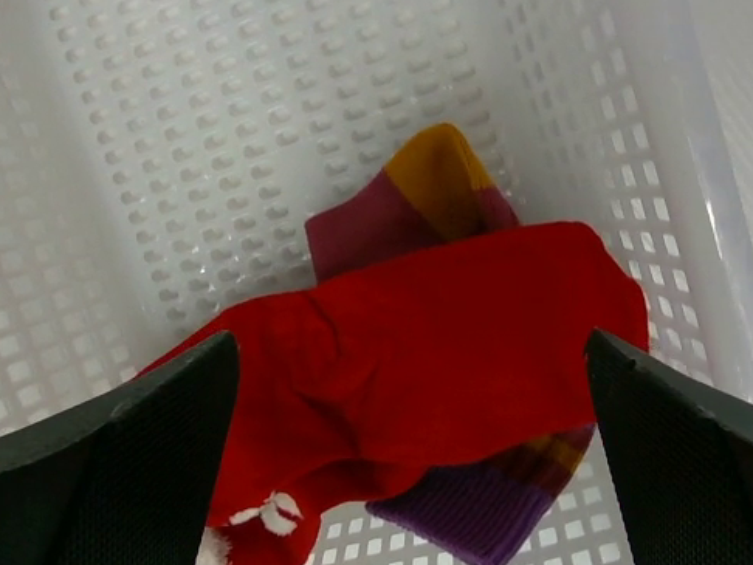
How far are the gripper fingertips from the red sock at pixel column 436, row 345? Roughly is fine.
My estimate: 0.06 meters.
